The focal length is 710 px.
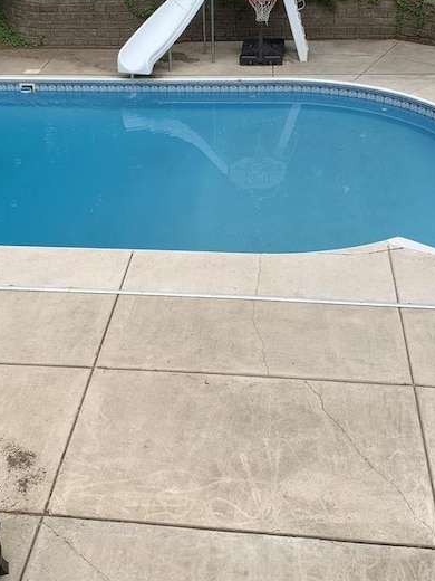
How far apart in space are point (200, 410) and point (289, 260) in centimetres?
169

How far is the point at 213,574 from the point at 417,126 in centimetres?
633

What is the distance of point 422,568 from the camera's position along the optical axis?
3.16 metres

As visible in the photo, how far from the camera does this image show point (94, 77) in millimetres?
9198

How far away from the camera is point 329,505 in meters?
3.40

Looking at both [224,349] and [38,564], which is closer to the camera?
[38,564]

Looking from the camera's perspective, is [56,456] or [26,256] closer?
[56,456]

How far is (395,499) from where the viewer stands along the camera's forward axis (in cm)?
343

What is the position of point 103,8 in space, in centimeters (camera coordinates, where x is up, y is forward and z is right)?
(416, 1012, -168)

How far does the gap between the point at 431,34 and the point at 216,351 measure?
7.42 metres

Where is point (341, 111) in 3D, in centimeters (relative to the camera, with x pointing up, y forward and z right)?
(220, 871, 153)

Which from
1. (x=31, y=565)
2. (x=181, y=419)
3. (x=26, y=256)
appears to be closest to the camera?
(x=31, y=565)

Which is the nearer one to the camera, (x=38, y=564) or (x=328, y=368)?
(x=38, y=564)

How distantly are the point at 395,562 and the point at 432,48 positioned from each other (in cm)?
825

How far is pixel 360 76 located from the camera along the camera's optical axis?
886cm

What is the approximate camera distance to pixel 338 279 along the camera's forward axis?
16.3ft

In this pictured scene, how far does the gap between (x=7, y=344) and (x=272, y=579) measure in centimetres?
215

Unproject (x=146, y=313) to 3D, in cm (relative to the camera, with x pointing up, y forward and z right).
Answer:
(-14, 463, -46)

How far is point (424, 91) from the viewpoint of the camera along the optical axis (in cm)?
838

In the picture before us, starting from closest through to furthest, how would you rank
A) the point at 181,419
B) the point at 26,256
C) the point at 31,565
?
the point at 31,565
the point at 181,419
the point at 26,256

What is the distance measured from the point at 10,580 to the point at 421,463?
1959 millimetres

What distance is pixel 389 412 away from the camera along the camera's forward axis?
389 cm

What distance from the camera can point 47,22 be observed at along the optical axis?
34.1ft
